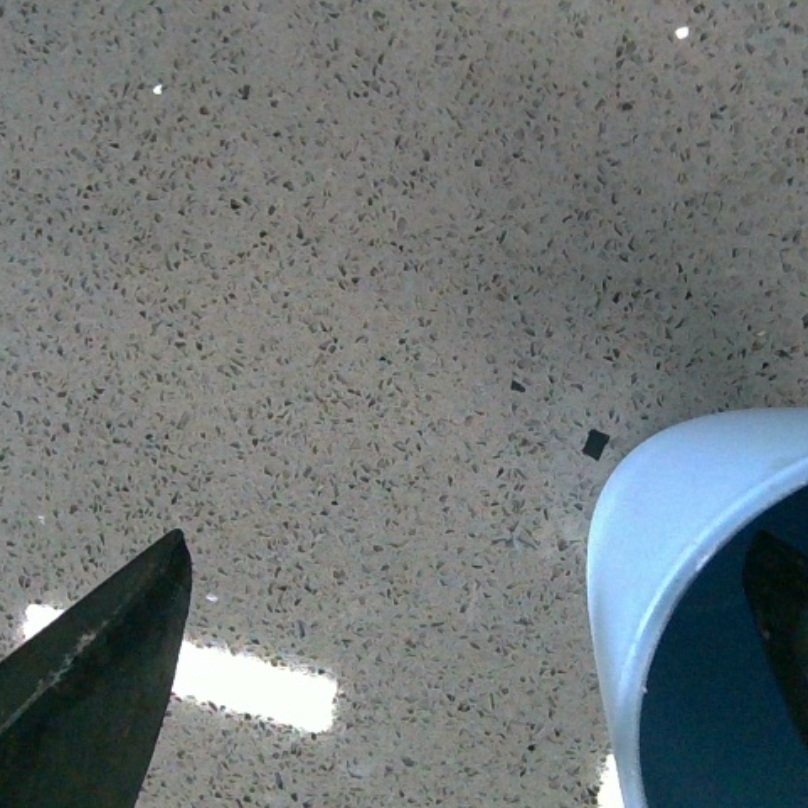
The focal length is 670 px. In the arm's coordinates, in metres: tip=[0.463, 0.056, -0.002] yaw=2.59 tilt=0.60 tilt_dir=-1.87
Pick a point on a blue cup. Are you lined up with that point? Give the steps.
Blue cup: at (652, 558)
Spot straight below the gripper: (475, 510)
Error right in the image ≈ 0.026 m
Error up in the image ≈ 0.002 m
Image right, in the arm's axes = (cos(yaw), sin(yaw)) = (cos(2.59), sin(2.59)) = (-0.852, 0.524)
Image up, in the arm's axes = (-sin(yaw), cos(yaw)) = (-0.524, -0.852)
Move = error right × image right + error up × image up = 0.026 × (-0.852, 0.524) + 0.002 × (-0.524, -0.852) = (-0.023, 0.012) m
Goal = tip + move = (0.463, 0.056) + (-0.023, 0.012) = (0.440, 0.068) m
Distance to move = √((-0.023)² + 0.012²) = 0.026 m
Lined up (within 0.02 m)? 0.026 ≥ 0.02, so no
